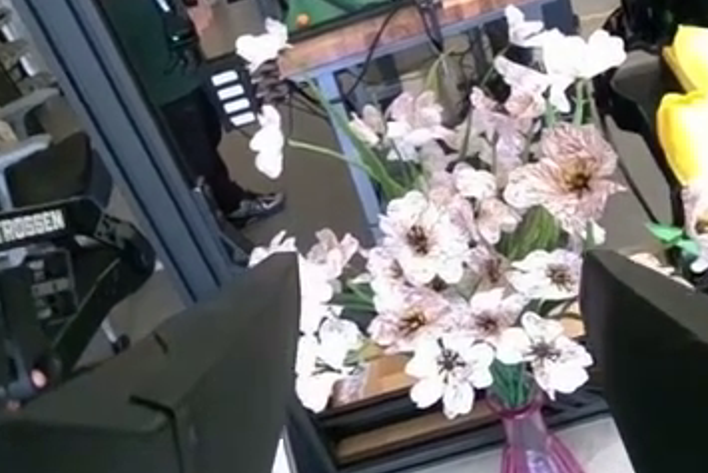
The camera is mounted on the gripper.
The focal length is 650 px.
[request] Should an alarm that triggers when the bloom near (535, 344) is right of the gripper in the camera view stay silent?
[reply] No
[request] Where should a text box go to avoid covering the bloom, right or left?
[reply] Left
